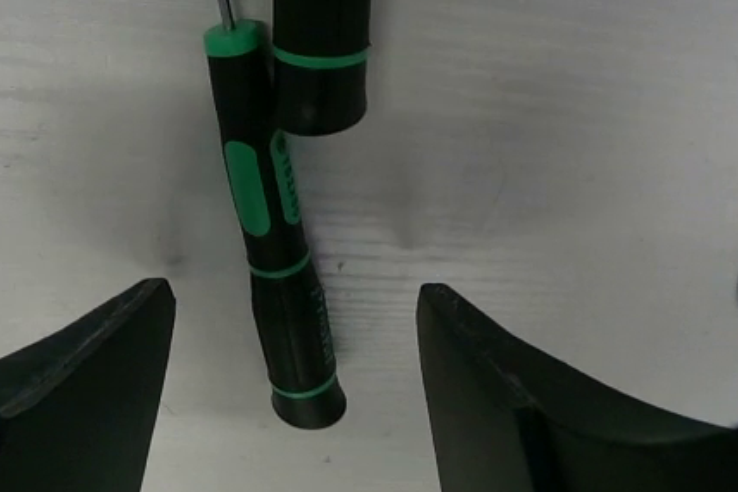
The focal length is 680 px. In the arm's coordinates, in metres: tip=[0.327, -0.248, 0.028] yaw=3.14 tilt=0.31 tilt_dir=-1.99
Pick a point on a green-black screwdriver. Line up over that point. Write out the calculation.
Green-black screwdriver: pixel (288, 301)
Going straight down, the gripper lands at: (294, 294)
Offset right in the picture: about -0.002 m
Offset up in the picture: about 0.003 m
Picture right, in the arm's axes = (cos(yaw), sin(yaw)) = (cos(3.14), sin(3.14)) = (-1.000, 0.002)
Picture up, in the arm's axes = (-sin(yaw), cos(yaw)) = (-0.002, -1.000)
Move = offset right * picture right + offset up * picture up = -0.002 * (-1.000, 0.002) + 0.003 * (-0.002, -1.000) = (0.002, -0.003) m
Goal = tip + move = (0.327, -0.248) + (0.002, -0.003) = (0.329, -0.251) m
Distance to move = sqrt(0.002^2 + (-0.003)^2) = 0.004 m
Lined up before the move (within 0.02 m)? 0.004 < 0.02, so yes
